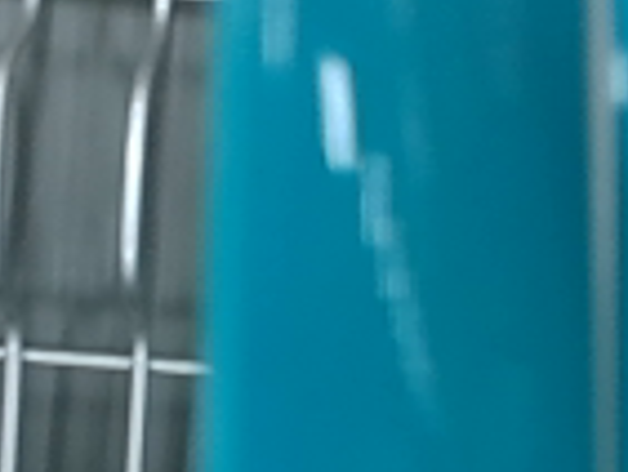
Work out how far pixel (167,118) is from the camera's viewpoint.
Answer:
About 36 centimetres.
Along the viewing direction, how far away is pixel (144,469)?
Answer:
About 36 centimetres.
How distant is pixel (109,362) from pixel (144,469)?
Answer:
About 3 centimetres.
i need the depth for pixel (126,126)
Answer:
About 36 centimetres.
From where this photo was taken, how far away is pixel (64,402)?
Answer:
About 36 centimetres.
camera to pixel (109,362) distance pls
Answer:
About 35 centimetres.
